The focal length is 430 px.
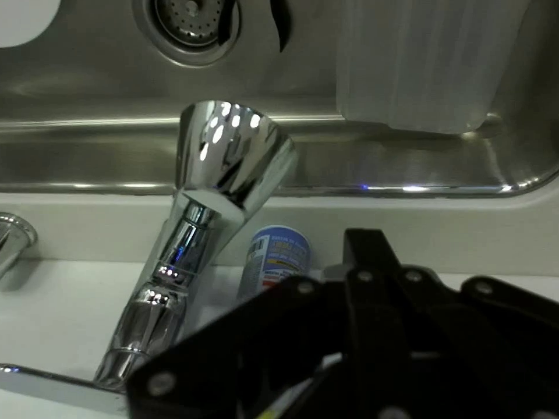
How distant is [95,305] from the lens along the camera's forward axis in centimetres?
47.2

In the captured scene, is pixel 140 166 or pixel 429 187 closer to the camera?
pixel 429 187

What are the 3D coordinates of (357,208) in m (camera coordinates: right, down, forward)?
(0.075, -0.001, 0.410)

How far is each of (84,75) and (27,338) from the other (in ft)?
0.985

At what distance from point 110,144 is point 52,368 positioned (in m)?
0.248

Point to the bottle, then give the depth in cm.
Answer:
[277,256], 39.7 cm

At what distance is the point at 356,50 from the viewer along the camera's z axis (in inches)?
15.66

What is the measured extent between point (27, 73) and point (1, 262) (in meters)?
0.226

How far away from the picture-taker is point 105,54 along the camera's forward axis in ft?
1.601

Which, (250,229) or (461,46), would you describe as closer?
(461,46)

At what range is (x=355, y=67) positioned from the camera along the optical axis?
40.8 centimetres

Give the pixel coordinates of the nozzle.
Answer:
(226, 152)

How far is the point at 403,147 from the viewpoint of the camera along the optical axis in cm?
45.5

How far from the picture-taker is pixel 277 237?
1.368 feet

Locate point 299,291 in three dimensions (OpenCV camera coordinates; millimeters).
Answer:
(6, 23, 118)

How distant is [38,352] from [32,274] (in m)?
0.110

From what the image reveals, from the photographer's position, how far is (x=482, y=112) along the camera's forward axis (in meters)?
0.423

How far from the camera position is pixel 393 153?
0.450 m
